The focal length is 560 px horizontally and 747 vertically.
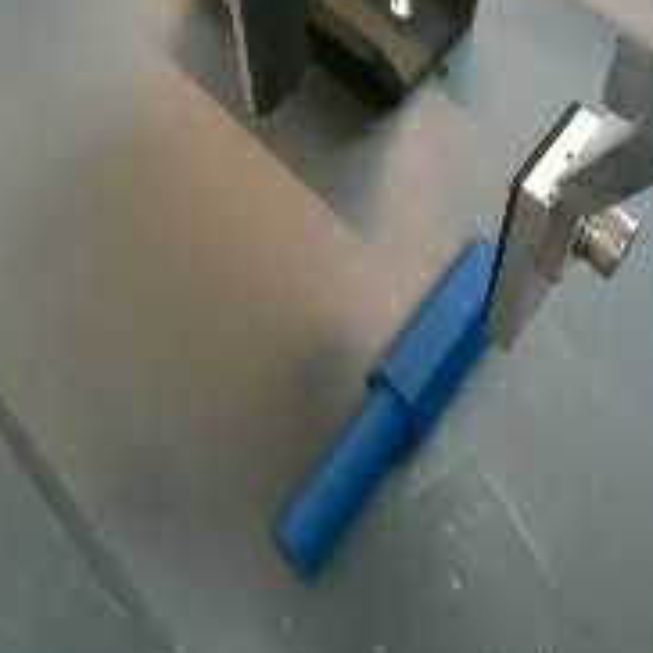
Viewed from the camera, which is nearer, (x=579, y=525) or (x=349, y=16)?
(x=579, y=525)

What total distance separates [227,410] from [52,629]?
6.5 centimetres

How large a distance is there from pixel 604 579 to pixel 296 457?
0.096 meters

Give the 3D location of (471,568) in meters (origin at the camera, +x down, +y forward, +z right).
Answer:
(0.053, 0.163, 0.043)

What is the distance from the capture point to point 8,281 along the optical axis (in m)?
0.196

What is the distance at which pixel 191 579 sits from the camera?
160 mm

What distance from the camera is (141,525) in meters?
0.165

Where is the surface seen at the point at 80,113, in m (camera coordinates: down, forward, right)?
(-0.065, 0.229, -0.100)

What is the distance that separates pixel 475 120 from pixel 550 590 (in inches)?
5.74

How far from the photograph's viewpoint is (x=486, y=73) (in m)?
0.249

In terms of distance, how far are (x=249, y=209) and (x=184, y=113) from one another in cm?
4.8

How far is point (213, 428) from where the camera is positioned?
178 millimetres

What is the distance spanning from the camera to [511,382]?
0.616 feet

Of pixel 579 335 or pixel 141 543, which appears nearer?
pixel 141 543

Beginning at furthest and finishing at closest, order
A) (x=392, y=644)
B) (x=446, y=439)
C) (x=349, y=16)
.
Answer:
(x=349, y=16) > (x=446, y=439) > (x=392, y=644)

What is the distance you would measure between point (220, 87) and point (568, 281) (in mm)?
153

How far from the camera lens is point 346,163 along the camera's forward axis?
0.735 feet

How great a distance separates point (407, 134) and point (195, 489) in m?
0.136

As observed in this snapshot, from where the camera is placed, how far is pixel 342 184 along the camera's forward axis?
0.219 m

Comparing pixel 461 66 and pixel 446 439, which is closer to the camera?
pixel 446 439

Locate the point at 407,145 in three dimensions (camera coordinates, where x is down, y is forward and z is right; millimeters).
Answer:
(-56, 229, 34)

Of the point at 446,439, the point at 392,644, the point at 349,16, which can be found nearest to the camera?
the point at 392,644

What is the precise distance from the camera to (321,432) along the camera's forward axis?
0.585ft
